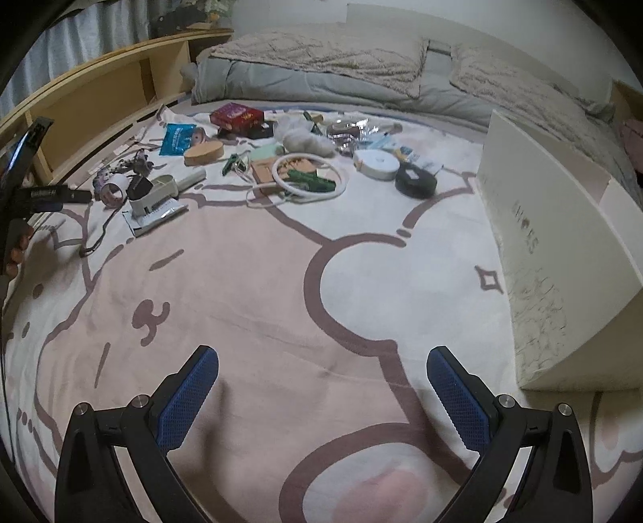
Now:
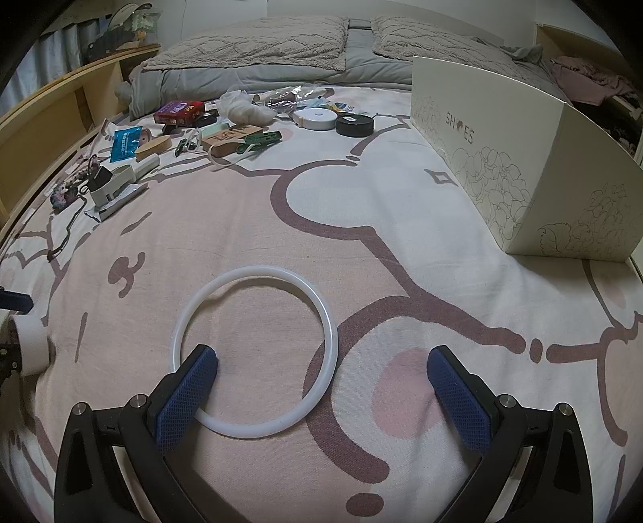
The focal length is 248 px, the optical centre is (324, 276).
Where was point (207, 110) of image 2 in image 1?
[266, 119]
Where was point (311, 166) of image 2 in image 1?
[356, 240]
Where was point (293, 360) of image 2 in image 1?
[283, 463]
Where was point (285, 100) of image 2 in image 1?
[347, 134]
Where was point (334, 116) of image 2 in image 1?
[396, 165]
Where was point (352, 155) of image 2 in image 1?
[403, 229]
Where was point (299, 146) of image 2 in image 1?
[350, 206]
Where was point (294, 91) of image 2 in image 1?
[360, 124]
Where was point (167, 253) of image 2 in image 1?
[191, 314]
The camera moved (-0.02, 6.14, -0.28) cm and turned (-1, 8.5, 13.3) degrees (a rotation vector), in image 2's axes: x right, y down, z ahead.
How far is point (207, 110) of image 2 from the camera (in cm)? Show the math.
Same point in image 1: (266, 119)
Lens distortion: too large to triangulate
Depth ≈ 35.1 cm
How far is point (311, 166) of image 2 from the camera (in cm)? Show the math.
Same point in image 1: (356, 240)
Lens distortion: too large to triangulate
Depth ≈ 20.6 cm
